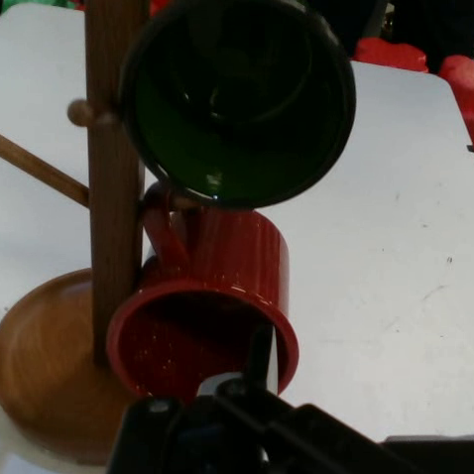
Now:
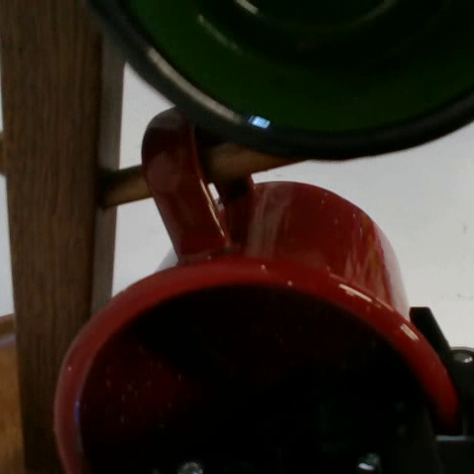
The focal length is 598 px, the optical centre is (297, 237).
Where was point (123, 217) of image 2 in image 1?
hidden
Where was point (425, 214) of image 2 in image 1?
[369, 187]
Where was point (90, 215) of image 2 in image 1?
[133, 226]
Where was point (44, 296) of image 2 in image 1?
[109, 266]
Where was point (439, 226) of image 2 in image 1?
[378, 196]
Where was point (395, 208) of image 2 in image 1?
[345, 183]
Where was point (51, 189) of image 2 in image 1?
[113, 215]
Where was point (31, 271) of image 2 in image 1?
[103, 253]
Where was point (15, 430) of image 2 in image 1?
[87, 341]
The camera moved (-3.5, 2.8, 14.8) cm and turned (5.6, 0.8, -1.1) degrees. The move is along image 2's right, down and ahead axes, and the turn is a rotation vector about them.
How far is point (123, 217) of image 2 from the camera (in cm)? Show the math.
Match in image 1: hidden, so can't triangulate
Depth by eye: about 38.9 cm
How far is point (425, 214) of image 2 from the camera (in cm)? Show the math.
Match in image 1: (369, 187)
Lens distortion: small
With the camera's turn undone = (369, 187) rotated by (-5.6, -0.8, 1.1) degrees = (361, 247)
Disparity in x = 361 - 425 = -64 px
Pixels from centre = 361 - 297 = 64 px
Depth = (focal length * move right - pixels from centre * move ahead) / disparity = (598 * (-3.5) - 64 * 14.8) / (-64) = (-2093 - 947.2) / (-64) = -3040.2 / (-64) = 47.5 cm
